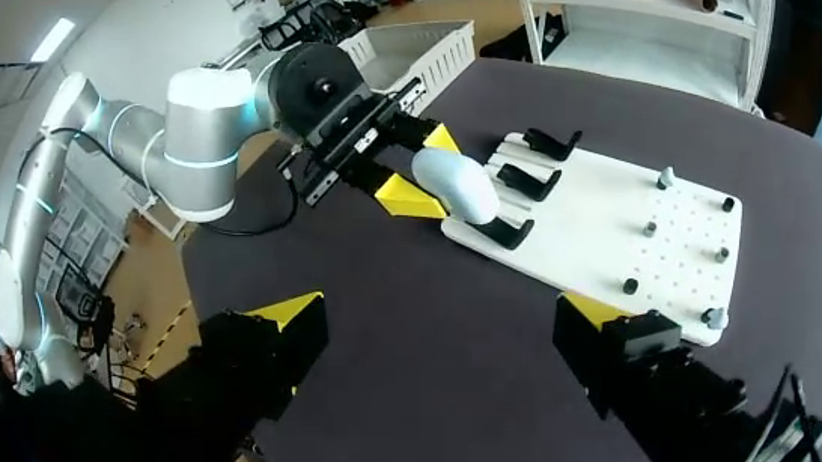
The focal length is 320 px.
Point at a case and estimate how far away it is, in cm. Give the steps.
Pixel: (456, 184)
Edge pixels: (423, 149), (495, 218)
Size in pixels = sqrt((495 - 423)^2 + (218 - 149)^2) = 100 px
Real size: about 5.6 cm
Depth = focal length * real size / size in pixels = 320 * 5.6 / 100 = 17.9 cm
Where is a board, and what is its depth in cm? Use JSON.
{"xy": [589, 221], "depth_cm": 28.4}
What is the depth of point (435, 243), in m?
0.334
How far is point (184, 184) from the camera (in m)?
0.261
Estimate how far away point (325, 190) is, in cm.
23.5
